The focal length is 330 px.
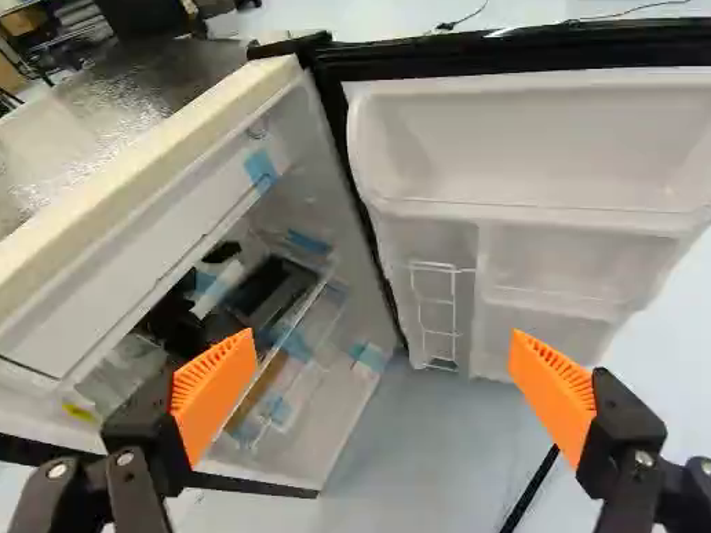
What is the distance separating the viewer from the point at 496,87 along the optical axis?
0.978ft

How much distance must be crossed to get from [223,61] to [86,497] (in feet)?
1.397

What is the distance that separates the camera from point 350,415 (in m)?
0.847

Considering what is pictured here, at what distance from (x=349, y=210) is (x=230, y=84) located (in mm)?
249

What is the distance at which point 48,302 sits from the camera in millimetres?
299

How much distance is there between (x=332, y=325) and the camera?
0.786 metres

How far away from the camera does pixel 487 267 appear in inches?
18.30

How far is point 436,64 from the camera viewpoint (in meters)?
0.308

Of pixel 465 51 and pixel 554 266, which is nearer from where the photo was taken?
pixel 465 51

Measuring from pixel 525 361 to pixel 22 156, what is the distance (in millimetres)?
481

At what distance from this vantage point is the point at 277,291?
2.313ft

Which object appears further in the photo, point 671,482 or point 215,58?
point 215,58

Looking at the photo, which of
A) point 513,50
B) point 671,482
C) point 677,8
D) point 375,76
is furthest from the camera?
point 677,8

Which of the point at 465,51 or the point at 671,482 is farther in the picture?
the point at 465,51

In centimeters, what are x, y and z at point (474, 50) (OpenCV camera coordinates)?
(10.9, -19.9, 29.0)

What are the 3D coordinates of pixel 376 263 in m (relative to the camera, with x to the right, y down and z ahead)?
(0.044, -0.006, 0.649)

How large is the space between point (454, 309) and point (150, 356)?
559mm

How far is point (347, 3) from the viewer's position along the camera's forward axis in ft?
10.167

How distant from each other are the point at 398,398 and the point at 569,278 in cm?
57.1

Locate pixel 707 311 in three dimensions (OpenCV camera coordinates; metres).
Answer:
(0.977, 0.127, 0.814)

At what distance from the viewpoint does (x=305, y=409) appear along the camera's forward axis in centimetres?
83.5

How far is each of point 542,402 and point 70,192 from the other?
0.359 meters

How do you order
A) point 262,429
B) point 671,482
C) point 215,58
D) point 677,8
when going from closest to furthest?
point 671,482 < point 215,58 < point 262,429 < point 677,8
